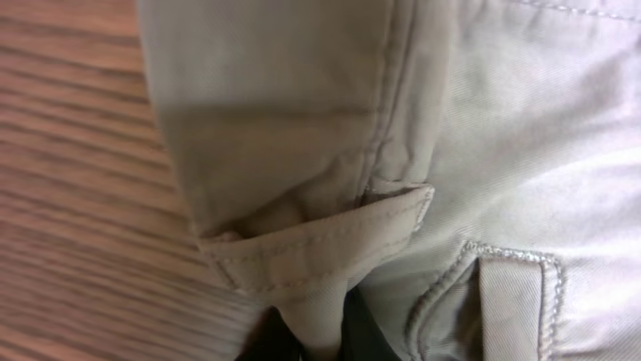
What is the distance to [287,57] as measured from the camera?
98mm

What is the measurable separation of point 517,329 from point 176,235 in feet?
0.390

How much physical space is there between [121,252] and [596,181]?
158 mm

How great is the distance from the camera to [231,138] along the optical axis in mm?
102

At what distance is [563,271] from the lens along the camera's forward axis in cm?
10.6

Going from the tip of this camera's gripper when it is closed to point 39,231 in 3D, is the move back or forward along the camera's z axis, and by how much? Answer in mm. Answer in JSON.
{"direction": "forward", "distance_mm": 18}

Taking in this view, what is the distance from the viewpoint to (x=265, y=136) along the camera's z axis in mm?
102

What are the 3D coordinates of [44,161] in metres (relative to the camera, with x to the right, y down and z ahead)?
(-0.094, -0.007, 0.109)

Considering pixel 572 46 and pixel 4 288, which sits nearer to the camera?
pixel 572 46

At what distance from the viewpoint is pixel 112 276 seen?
113mm

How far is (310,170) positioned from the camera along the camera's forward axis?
4.01 inches

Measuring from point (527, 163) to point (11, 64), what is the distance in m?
0.169

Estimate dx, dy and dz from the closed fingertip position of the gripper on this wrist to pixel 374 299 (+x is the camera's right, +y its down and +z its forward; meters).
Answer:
(0.018, 0.006, 0.013)

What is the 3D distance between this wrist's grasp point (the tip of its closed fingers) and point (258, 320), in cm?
2.9

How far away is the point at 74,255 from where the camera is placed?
0.113 metres

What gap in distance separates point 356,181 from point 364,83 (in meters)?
0.030

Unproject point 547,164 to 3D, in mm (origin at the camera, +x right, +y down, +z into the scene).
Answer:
(71, -5, 102)

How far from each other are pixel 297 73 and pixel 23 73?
0.090 meters

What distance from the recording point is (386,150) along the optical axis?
102mm

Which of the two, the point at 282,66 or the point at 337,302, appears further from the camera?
the point at 282,66

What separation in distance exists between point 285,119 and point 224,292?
61mm

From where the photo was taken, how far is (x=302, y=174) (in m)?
0.102

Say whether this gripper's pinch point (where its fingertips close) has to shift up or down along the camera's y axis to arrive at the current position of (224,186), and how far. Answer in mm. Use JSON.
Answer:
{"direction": "up", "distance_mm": 32}

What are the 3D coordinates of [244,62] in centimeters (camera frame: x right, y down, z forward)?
(-2.4, -3.6, 9.8)
